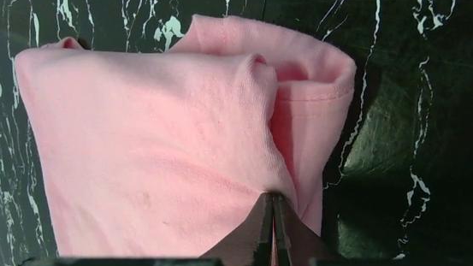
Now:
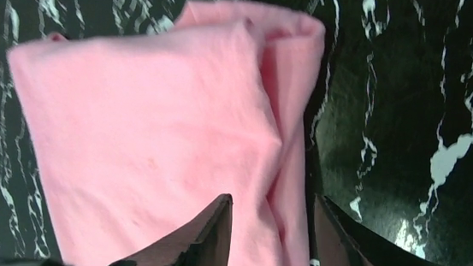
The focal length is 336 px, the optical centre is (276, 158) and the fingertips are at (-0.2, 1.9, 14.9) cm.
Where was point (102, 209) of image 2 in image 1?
[100, 234]
